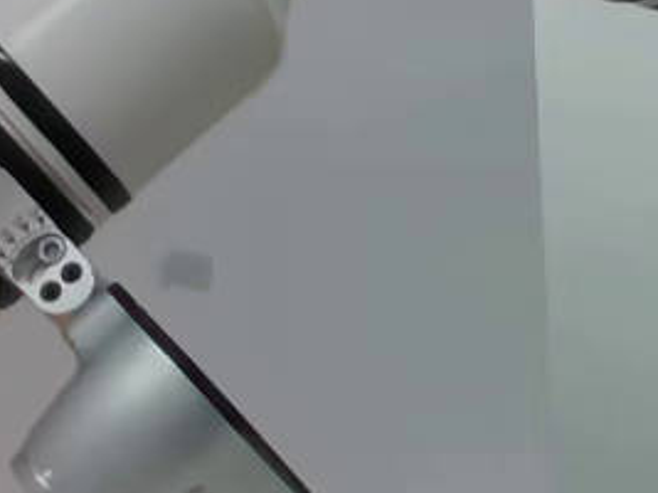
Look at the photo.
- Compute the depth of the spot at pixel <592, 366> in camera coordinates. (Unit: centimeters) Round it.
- About 255 cm from the camera.
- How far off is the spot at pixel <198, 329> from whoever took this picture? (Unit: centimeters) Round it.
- Maybe 85 cm.
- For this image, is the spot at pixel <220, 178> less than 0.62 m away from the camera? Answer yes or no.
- no
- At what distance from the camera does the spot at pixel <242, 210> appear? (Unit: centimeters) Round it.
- Its depth is about 85 cm.
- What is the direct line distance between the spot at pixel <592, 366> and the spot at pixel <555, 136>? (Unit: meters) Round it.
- Looks like 0.40 m.
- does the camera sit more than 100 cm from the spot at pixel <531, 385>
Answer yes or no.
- no
